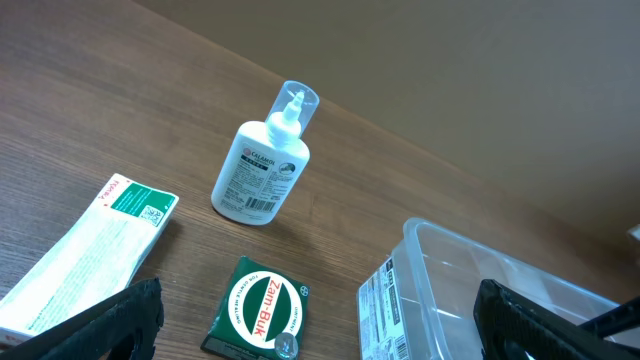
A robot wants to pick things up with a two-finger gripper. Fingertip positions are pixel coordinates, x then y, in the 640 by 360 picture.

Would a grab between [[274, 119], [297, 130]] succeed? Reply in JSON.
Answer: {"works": false, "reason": "too_narrow"}

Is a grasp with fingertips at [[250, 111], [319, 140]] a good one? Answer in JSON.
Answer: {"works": true}

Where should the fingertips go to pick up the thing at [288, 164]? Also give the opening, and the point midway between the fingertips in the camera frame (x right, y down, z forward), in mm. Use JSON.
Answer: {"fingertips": [[255, 110], [314, 140]], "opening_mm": 51, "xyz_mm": [-29, -44, 255]}

